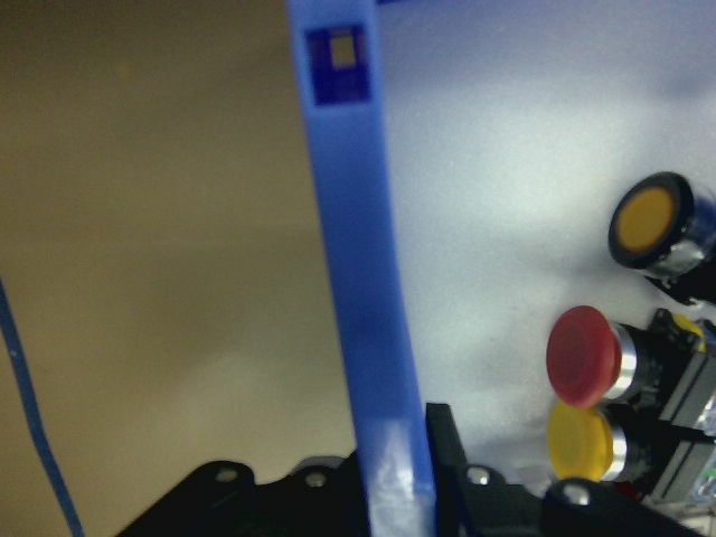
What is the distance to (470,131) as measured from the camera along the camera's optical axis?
0.774 ft

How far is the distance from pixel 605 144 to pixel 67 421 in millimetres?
322

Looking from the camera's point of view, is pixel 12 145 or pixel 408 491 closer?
pixel 408 491

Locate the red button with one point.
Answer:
(582, 356)

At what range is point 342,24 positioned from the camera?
80mm

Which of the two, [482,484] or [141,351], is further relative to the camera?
[141,351]

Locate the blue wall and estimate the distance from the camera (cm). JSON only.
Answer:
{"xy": [358, 280], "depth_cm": 9.6}

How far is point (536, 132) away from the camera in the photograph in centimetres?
23.5

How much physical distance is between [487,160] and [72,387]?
25.4 centimetres

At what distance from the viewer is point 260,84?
232 mm

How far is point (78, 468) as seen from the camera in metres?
0.308

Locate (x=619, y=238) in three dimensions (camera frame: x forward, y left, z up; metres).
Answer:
(0.246, -0.122, 0.014)

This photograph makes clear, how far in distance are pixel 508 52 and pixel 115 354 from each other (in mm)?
249

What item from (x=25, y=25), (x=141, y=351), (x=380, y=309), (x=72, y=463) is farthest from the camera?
(x=72, y=463)

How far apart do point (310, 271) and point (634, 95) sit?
0.555ft

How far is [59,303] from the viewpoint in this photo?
0.893ft

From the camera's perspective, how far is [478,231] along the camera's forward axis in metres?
0.252

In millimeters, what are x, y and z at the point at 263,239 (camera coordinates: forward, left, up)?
(257, 49, 14)

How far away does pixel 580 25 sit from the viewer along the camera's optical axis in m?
0.219
